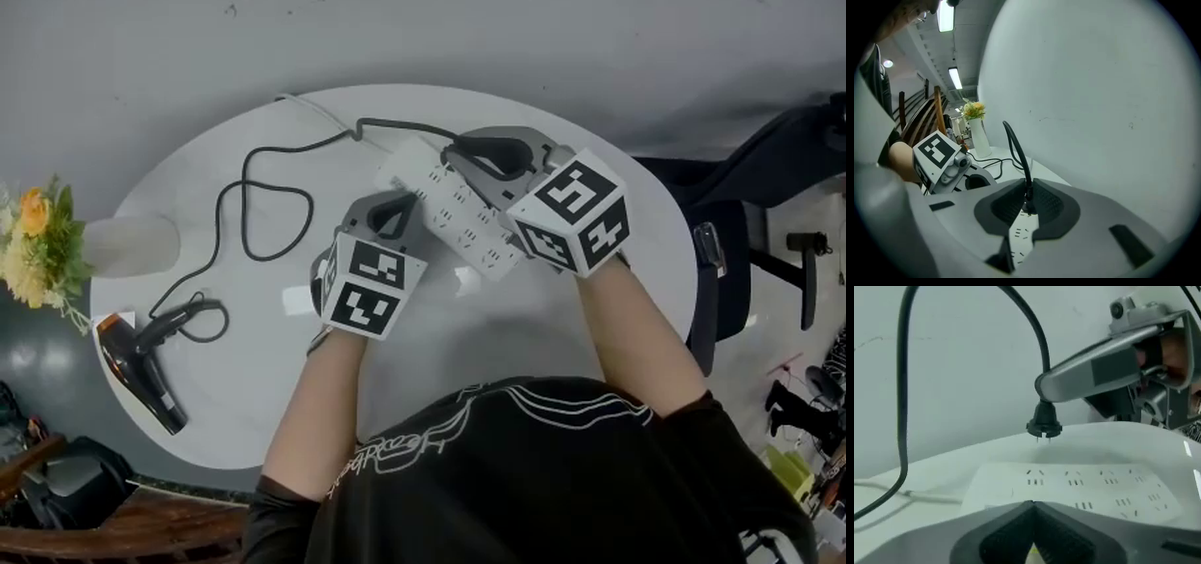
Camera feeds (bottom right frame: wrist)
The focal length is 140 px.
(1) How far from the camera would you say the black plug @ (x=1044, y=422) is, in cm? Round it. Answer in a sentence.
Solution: In this image, the depth of the black plug @ (x=1044, y=422) is roughly 14 cm.
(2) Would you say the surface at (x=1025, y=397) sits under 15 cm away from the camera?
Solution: no
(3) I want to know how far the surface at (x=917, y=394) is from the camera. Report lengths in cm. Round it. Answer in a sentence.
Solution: Looking through the camera, the surface at (x=917, y=394) is about 19 cm away.
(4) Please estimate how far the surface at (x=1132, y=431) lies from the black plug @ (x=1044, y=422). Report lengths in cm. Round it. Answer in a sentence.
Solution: The direct distance between the surface at (x=1132, y=431) and the black plug @ (x=1044, y=422) works out to 34 cm.
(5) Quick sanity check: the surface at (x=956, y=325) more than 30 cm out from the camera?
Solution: no
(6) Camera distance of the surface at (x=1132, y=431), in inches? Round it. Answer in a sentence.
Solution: The camera sees the surface at (x=1132, y=431) at a depth of 13 in.
